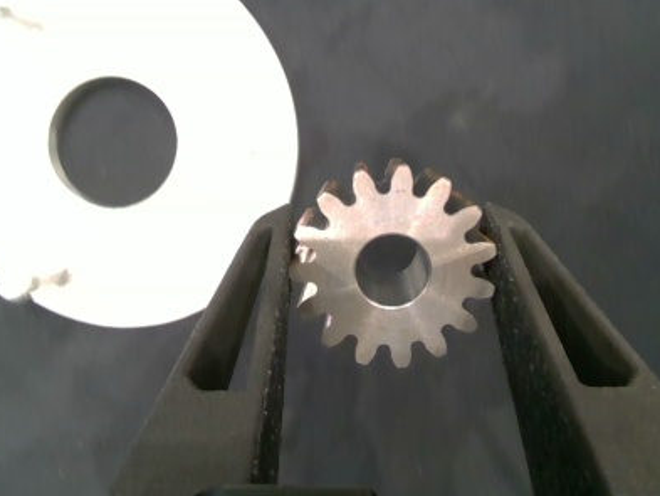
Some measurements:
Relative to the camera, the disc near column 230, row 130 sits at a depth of 20.3 cm.
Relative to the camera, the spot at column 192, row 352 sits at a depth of 8.2 cm.
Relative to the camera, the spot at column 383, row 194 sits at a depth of 10.6 cm.
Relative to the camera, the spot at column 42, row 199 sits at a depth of 21.3 cm.
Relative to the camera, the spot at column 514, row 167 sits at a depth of 20.4 cm.
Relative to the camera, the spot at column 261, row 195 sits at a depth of 20.6 cm.
